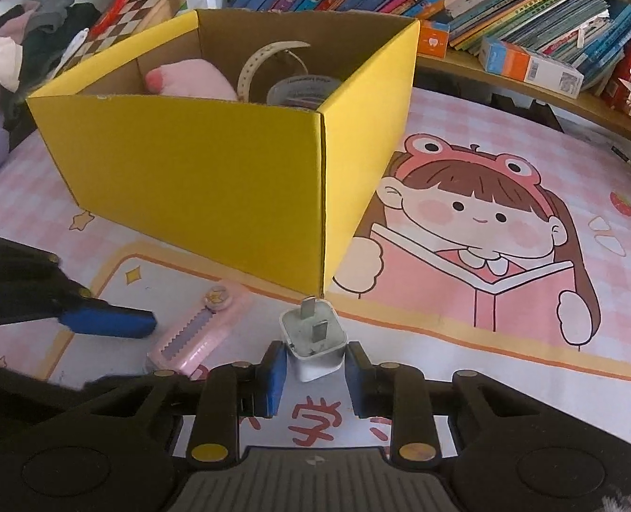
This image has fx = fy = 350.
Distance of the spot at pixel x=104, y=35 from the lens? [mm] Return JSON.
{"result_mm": 395}
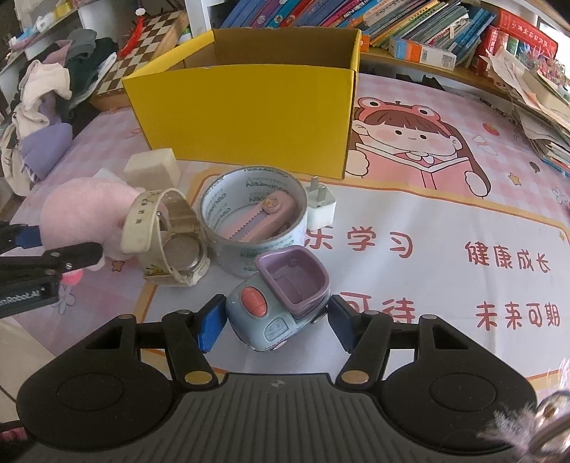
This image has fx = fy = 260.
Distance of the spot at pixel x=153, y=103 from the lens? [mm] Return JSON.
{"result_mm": 234}
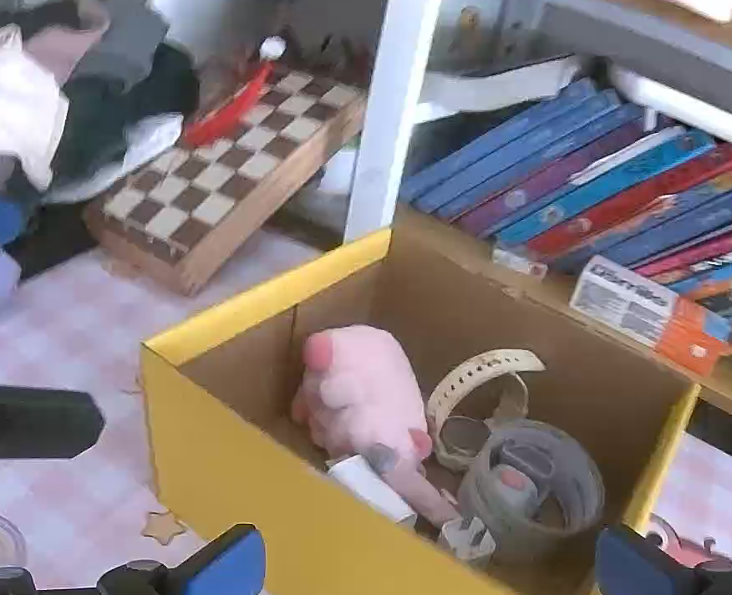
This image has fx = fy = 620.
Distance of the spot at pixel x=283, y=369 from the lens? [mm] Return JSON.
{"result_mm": 399}
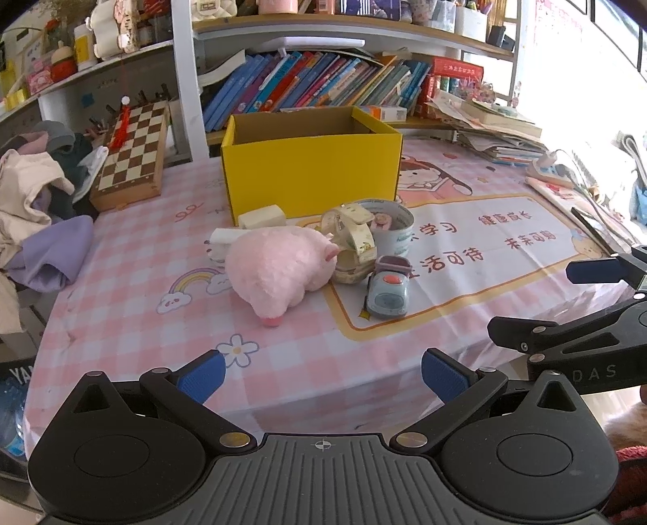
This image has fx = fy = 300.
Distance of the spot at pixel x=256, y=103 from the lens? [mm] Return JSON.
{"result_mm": 643}
